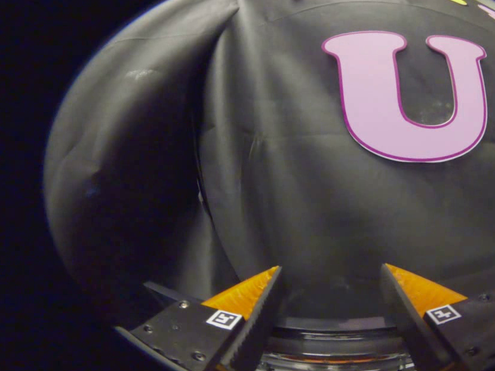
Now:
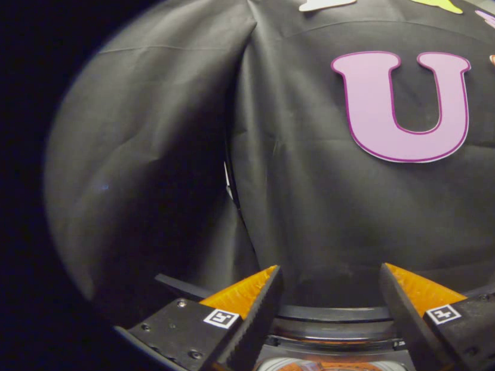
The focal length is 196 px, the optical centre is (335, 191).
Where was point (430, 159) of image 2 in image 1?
[443, 158]
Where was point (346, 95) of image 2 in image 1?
[340, 81]
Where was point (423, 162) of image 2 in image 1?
[434, 162]
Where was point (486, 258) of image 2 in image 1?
[494, 266]
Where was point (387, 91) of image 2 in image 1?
[392, 75]
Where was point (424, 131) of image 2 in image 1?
[436, 124]
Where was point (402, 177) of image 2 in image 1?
[408, 179]
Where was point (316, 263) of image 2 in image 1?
[309, 276]
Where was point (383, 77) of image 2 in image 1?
[386, 59]
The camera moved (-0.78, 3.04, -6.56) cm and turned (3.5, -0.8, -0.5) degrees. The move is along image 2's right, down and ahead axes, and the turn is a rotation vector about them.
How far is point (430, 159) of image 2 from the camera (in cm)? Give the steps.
Same point in image 1: (443, 158)
Lens distortion: too large to triangulate
Depth by eye ≈ 35.3 cm
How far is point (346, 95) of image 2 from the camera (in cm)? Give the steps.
Same point in image 1: (340, 81)
Lens distortion: too large to triangulate
Depth by eye ≈ 35.3 cm
